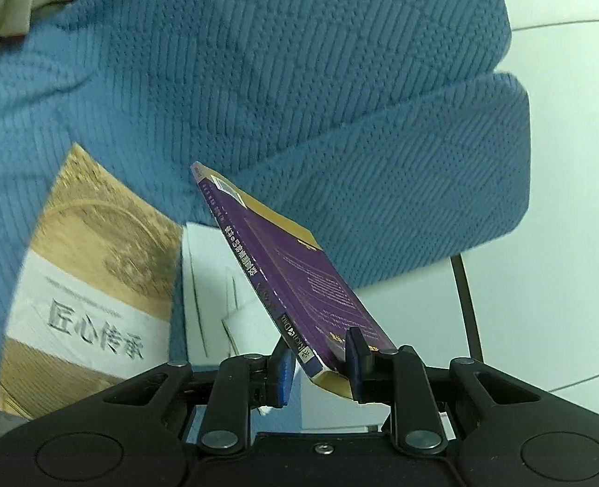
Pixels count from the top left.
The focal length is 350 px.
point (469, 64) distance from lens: 38 centimetres
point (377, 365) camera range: 11 centimetres
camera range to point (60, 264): 26 centimetres
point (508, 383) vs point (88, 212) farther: point (88, 212)
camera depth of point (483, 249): 72 centimetres
